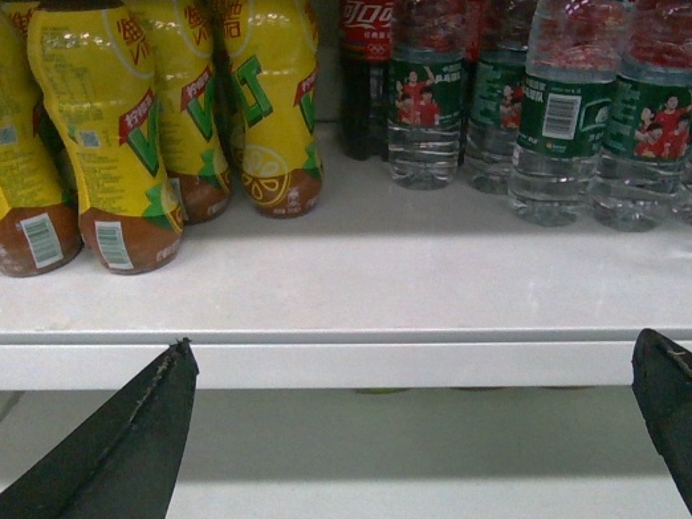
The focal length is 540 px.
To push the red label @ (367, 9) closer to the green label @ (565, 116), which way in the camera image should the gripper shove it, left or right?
Right
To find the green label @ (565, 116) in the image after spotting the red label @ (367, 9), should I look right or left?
Right
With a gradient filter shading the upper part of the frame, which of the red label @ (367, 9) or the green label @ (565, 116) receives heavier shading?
The red label
